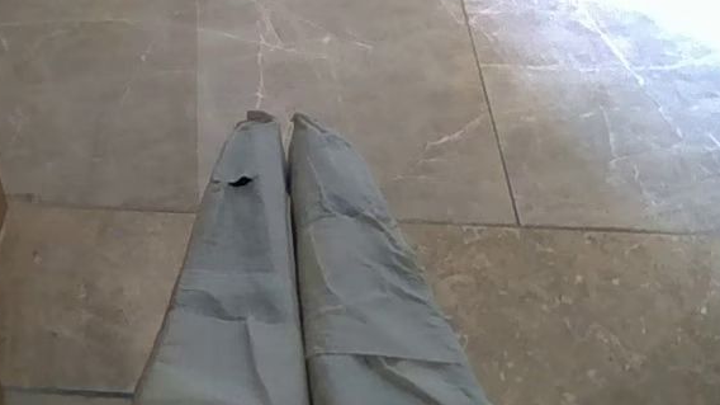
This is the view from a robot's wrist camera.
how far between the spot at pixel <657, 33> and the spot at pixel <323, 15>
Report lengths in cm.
51 cm

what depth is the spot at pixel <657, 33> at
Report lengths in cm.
136 cm

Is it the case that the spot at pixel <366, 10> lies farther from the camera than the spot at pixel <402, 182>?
Yes

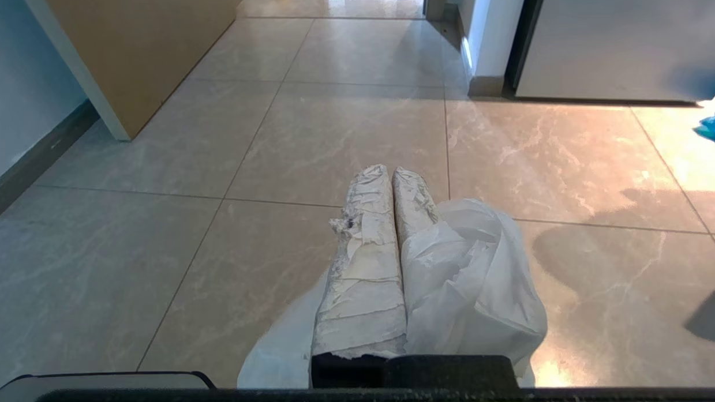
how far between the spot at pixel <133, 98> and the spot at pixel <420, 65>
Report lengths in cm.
106 cm

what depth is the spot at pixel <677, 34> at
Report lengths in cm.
111 cm

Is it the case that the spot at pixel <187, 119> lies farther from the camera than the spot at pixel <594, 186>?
Yes

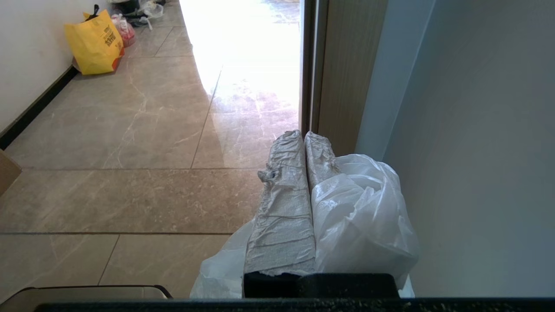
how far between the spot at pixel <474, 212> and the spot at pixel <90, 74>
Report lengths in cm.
173 cm

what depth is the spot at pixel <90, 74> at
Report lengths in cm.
146 cm

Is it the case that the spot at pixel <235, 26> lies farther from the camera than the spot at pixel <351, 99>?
Yes

